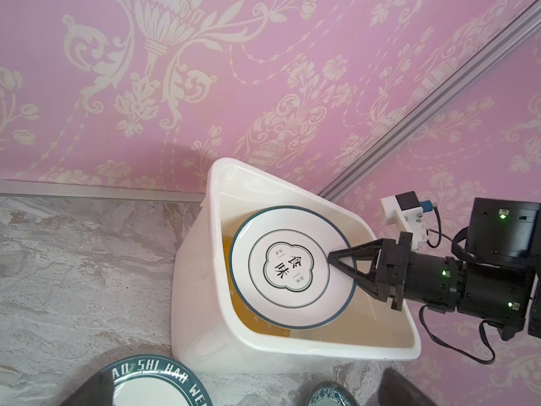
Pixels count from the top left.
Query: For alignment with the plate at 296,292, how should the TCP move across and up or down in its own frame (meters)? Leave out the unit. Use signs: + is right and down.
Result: [0.07, 0.16]
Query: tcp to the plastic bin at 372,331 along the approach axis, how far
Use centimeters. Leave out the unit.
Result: 26
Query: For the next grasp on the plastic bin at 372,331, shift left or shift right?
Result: right
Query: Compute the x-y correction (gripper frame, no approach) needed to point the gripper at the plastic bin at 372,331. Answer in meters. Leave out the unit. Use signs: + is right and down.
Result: [0.20, 0.25]
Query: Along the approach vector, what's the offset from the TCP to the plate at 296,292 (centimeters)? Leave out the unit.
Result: 24
